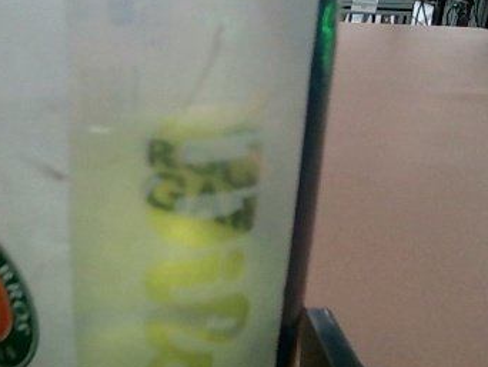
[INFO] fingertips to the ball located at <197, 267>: 75 millimeters
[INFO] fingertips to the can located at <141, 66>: 103 millimeters
